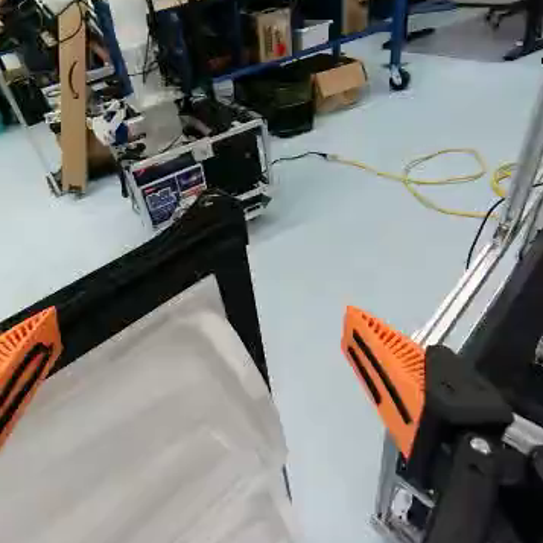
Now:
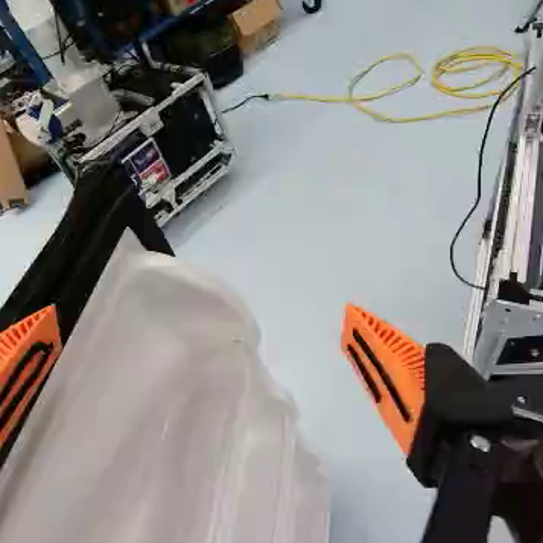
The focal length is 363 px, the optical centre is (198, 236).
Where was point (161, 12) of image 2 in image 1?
[251, 59]
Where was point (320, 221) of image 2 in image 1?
[333, 282]
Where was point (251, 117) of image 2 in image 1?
[304, 171]
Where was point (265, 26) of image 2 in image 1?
[345, 92]
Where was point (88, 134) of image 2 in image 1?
[148, 146]
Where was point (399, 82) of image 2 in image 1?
[457, 175]
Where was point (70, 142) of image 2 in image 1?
[131, 149]
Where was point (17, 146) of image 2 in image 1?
[91, 142]
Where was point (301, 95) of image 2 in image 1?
[359, 162]
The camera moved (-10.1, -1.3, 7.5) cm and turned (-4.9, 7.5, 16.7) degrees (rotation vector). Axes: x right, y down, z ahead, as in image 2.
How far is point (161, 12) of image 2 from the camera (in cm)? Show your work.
In image 1: (251, 59)
Lens distortion: small
Corrected for the turn = (251, 59) rotated by (4.9, -7.5, -16.7) degrees = (145, 18)
Shift in x = 145 - 161 = -16 px
Pixels from centre = 145 - 198 = -53 px
Depth = (focal length * move right - pixels from centre * move ahead) / shift = (363 * (-10.1) - (-53) * 7.5) / (-16) = (-3666.3 - (-397.5)) / (-16) = -3268.8 / (-16) = 204.3 cm
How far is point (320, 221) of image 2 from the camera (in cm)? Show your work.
In image 1: (333, 282)
Lens distortion: small
Corrected for the turn = (333, 282) rotated by (4.9, -7.5, -16.7) degrees = (284, 218)
Shift in x = 284 - 320 = -36 px
Pixels from centre = 284 - 198 = 86 px
Depth = (focal length * move right - pixels from centre * move ahead) / shift = (363 * (-10.1) - 86 * 7.5) / (-36) = (-3666.3 - 645) / (-36) = -4311.3 / (-36) = 119.8 cm
